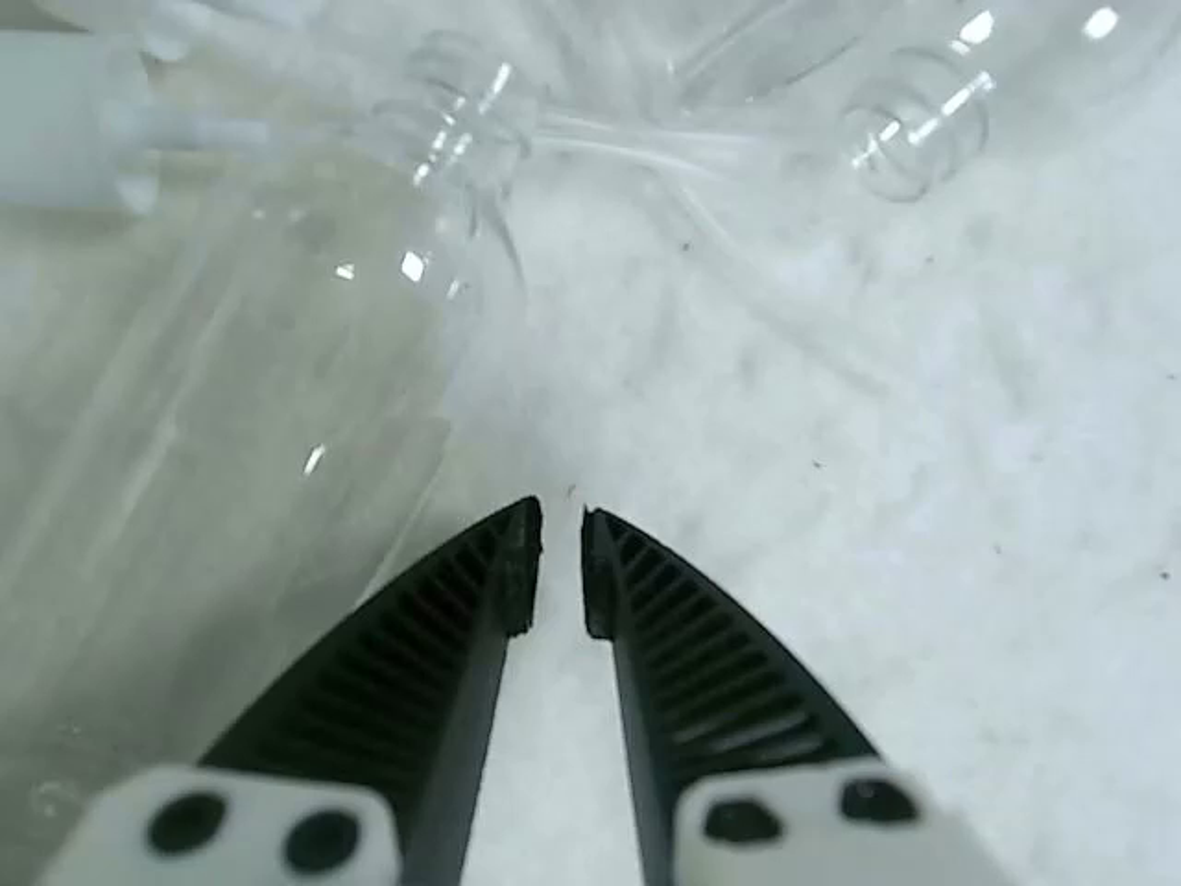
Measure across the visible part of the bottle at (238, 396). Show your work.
Physical size ~ 5.1 cm
Edge pixels: (131, 316), (404, 521)
Size in the image = sqrt((404 - 131)**2 + (521 - 316)**2) = 341 px
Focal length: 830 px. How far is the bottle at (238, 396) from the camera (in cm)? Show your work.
Distance = focal length * physical size / size in the image = 830 * 5.1 / 341 = 12.4 cm
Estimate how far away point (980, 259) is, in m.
0.151
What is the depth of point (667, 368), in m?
0.139
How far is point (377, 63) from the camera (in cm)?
13.3
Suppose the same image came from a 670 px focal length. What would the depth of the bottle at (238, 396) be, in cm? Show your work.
Distance = focal length * physical size / size in the image = 670 * 5.1 / 341 = 10.0 cm
